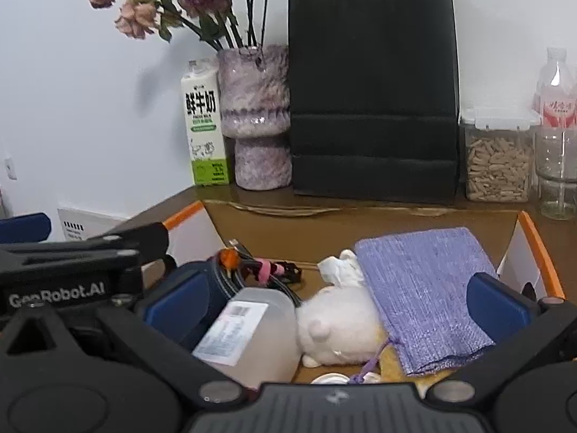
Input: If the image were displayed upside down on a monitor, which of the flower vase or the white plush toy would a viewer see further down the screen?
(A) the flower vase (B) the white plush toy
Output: A
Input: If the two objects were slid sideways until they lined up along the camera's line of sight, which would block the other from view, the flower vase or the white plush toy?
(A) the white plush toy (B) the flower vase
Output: A
